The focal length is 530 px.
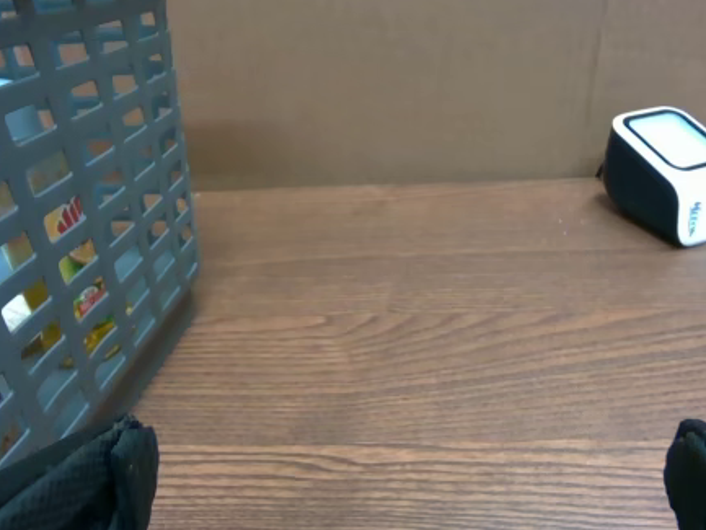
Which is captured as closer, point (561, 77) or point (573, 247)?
point (573, 247)

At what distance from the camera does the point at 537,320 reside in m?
0.382

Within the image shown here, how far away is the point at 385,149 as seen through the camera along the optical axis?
2.034ft

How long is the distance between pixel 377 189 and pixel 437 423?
0.353m

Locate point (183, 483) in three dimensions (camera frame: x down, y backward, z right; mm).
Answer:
(119, -299, -92)

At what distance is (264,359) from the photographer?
37.9 cm

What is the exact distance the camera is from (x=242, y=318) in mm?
425

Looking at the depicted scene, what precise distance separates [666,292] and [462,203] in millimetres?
230

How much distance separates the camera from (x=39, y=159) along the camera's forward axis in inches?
9.40

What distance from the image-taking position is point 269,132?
2.081 feet

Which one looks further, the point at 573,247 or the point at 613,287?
the point at 573,247

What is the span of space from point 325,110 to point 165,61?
284mm

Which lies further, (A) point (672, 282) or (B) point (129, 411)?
(A) point (672, 282)

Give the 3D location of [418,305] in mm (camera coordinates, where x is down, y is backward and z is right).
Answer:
(32, -414, 52)

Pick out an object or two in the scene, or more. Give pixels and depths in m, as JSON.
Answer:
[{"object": "basket wall", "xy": [38, 263], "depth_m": 0.245}, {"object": "scanner", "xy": [679, 175], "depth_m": 0.423}]

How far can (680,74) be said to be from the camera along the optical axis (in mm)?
523

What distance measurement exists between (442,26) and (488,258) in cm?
25.6

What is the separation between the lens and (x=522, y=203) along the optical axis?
0.548 m
